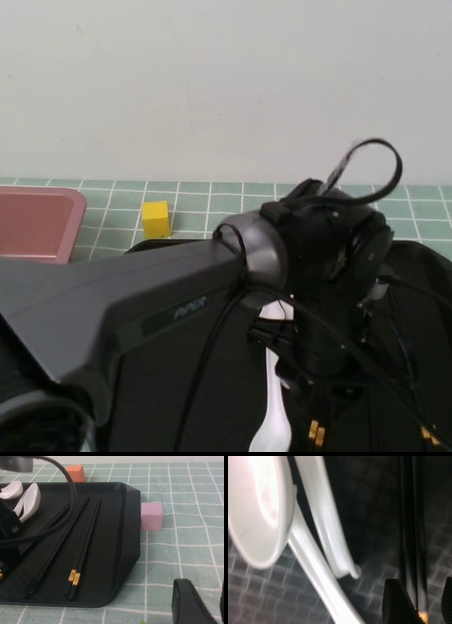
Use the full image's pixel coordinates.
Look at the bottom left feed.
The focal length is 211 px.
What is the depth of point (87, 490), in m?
0.485
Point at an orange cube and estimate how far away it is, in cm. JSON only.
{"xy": [75, 473], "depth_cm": 48.2}
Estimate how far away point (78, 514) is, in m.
0.414
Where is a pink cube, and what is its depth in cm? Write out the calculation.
Position in the image: (151, 515)
Edges: (151, 502), (151, 531)
Span in pixels = 531 − 502 = 29 px
Real span ≈ 5.0 cm
Depth = focal length × real span / span in pixels = 211 × 5.0 / 29 = 36.4 cm
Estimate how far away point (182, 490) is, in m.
0.476
